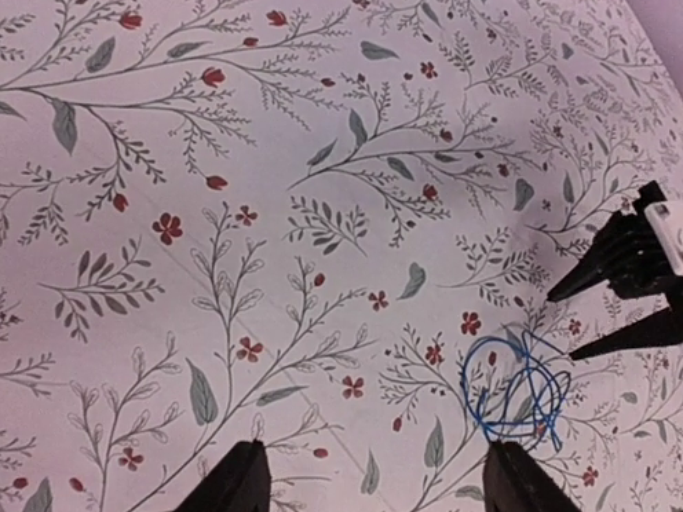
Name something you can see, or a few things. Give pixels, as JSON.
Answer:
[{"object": "cable", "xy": [541, 376]}]

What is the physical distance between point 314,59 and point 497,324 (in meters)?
0.226

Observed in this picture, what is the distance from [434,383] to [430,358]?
0.016 m

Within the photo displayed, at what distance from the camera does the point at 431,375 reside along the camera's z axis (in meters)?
0.281

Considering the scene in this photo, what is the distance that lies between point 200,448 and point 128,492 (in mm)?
46

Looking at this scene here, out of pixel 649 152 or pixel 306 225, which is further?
pixel 649 152

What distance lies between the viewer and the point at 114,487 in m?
0.201

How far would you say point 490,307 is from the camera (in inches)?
12.23

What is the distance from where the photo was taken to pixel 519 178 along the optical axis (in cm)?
35.5

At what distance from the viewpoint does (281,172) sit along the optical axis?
0.921 ft

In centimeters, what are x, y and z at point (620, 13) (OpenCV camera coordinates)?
(41.6, -36.2, 55.1)

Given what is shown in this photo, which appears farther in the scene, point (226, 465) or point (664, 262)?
point (664, 262)

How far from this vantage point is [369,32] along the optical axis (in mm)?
338

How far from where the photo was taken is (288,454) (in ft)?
0.779

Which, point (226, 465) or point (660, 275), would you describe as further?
point (660, 275)

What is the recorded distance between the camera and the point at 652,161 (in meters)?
0.453

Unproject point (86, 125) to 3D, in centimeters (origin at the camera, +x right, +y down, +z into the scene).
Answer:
(-15.1, -7.3, 24.1)

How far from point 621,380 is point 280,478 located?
293 millimetres
